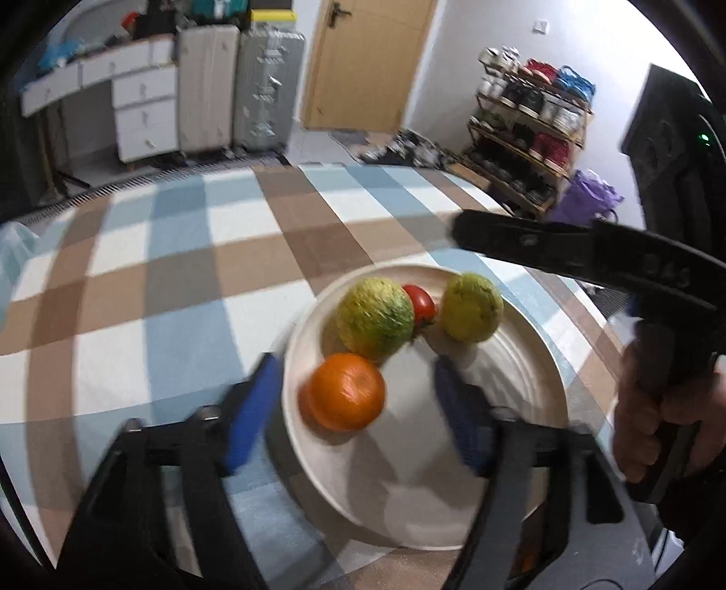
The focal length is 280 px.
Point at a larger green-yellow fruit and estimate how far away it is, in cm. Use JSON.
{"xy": [374, 318], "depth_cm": 14.8}
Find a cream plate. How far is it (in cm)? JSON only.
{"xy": [397, 478], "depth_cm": 12.4}
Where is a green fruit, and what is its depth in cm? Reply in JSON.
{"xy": [472, 306], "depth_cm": 17.4}
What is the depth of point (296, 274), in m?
0.220
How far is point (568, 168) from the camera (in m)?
1.075
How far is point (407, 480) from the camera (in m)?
0.124
